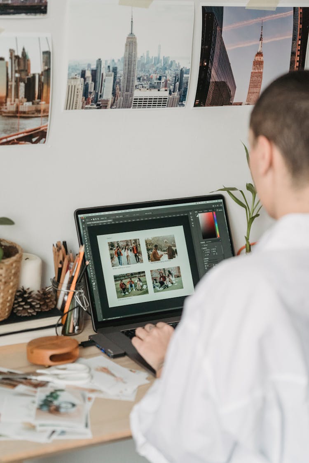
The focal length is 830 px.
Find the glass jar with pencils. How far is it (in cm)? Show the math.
Position in the image: (71, 306)
Edges: (66, 284), (75, 333)
Apparent size = sqrt((75 - 66)^2 + (333 - 284)^2) = 50 px
True size: about 9.9 cm
Distance from the camera = focal length * true size / apparent size = 830 * 9.9 / 50 = 164.3 cm
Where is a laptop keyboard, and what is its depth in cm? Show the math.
Position in the image: (133, 330)
Edges: (123, 333), (179, 322)
Apparent size = sqrt((179 - 123)^2 + (333 - 322)^2) = 57 px
True size: about 11.0 cm
Distance from the camera = focal length * true size / apparent size = 830 * 11.0 / 57 = 160.2 cm
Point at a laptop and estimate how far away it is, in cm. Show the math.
Position in the image: (148, 262)
Edges: (90, 337), (216, 194)
Apparent size = sqrt((216 - 90)^2 + (337 - 194)^2) = 191 px
True size: about 39.1 cm
Distance from the camera = focal length * true size / apparent size = 830 * 39.1 / 191 = 169.9 cm
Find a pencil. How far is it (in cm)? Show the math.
Position in the image: (73, 283)
Edges: (62, 324), (83, 244)
Apparent size = sqrt((83 - 62)^2 + (324 - 244)^2) = 83 px
True size: about 16.0 cm
Distance from the camera = focal length * true size / apparent size = 830 * 16.0 / 83 = 160.0 cm
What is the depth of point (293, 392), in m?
1.087
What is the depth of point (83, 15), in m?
1.576
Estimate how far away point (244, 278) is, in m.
1.084
